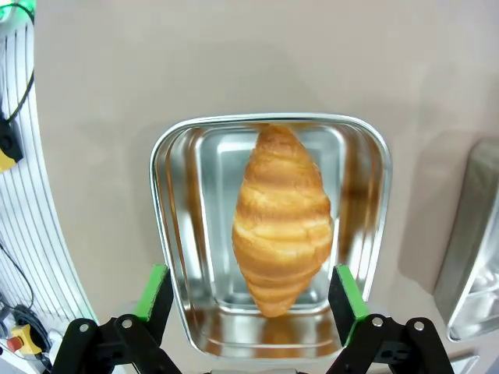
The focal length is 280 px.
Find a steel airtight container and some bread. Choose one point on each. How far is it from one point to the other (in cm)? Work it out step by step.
Steel airtight container: pixel (182, 233), depth ≈ 18.3 cm
Bread: pixel (281, 225), depth ≈ 16.3 cm
Offset in the image plane ≈ 6.4 cm
Depth offset = 18.3 − 16.3 = 2.0 cm
Straight-line distance = √(offset in the image plane² + depth offset²) = √(6.4² + 2.0²) = 6.7 cm
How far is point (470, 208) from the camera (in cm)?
17.1
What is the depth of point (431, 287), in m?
0.225
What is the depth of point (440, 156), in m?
0.181
